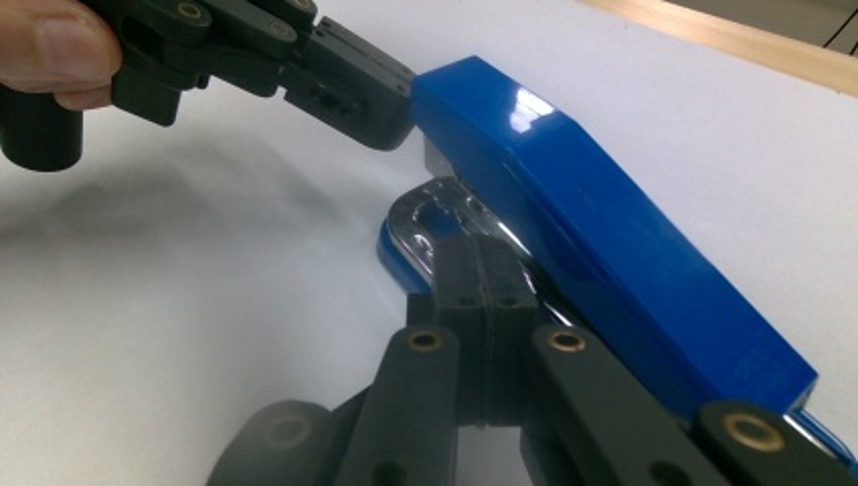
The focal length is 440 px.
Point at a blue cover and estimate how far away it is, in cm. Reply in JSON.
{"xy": [699, 345], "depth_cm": 8.3}
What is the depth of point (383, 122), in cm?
13.6
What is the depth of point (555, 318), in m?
0.09
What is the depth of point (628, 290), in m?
0.09
